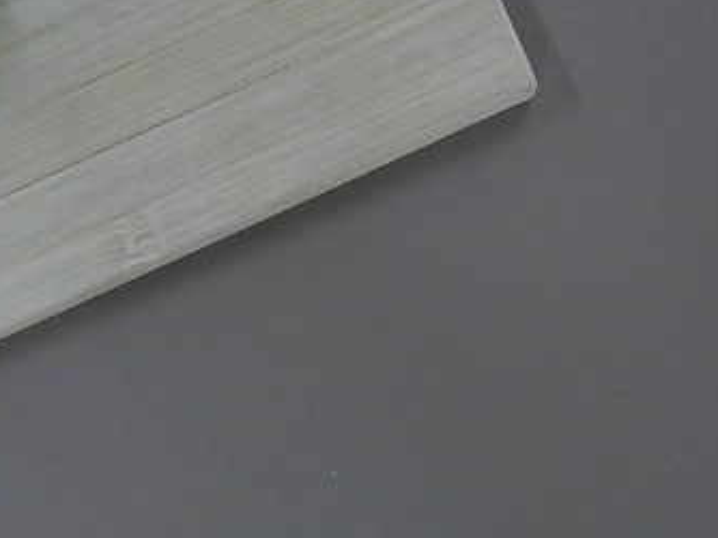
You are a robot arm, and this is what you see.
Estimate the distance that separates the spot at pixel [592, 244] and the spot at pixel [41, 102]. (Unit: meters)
0.186
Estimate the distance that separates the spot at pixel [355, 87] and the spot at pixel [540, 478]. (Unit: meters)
0.145
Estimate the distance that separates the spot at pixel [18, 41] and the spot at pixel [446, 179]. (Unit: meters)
0.146
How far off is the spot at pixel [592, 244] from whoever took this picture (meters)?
0.332
